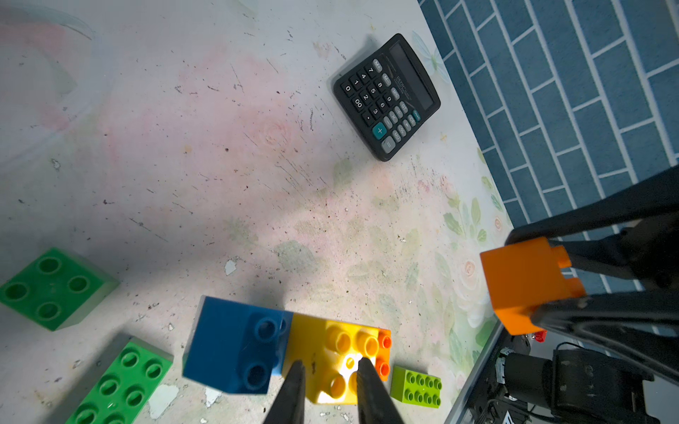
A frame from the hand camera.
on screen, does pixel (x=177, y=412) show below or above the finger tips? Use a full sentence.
Pixel (x=177, y=412) appears below the finger tips in the 2D image.
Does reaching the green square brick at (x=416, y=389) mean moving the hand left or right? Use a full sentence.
Measured against the claw, the green square brick at (x=416, y=389) lies right.
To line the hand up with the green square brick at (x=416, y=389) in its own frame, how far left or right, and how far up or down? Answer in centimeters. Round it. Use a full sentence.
The in-plane displacement from the gripper axis to the green square brick at (x=416, y=389) amounts to 10 centimeters to the right and 19 centimeters down.
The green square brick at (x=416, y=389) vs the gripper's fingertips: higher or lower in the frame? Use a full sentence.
The green square brick at (x=416, y=389) is lower in the frame.
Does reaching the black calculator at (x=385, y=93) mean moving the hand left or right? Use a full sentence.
Measured against the claw, the black calculator at (x=385, y=93) lies right.
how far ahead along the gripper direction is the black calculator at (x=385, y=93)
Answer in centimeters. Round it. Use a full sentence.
In the gripper's forward direction, the gap from the tips to the black calculator at (x=385, y=93) measures 31 centimeters.
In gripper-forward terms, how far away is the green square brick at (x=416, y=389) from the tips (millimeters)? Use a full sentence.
Measured along the approach axis, the fingertips are short of the green square brick at (x=416, y=389) by 102 millimeters.
